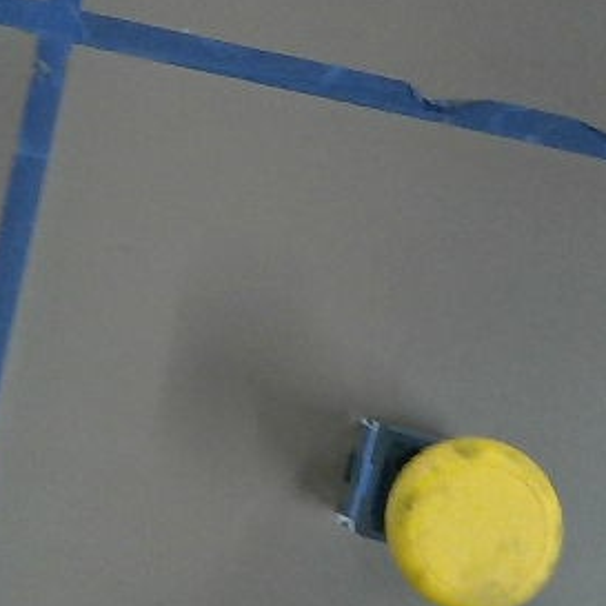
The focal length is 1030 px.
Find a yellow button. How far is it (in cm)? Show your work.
Location: (471, 507)
Endpoints: (387, 526), (562, 526)
Apparent size = 562 - 387 = 175 px
True size ≈ 3.6 cm
Distance from the camera = focal length × true size / apparent size = 1030 × 3.6 / 175 = 21.2 cm
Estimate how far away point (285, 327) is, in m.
0.300
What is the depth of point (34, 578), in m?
0.301
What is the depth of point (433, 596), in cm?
21.6
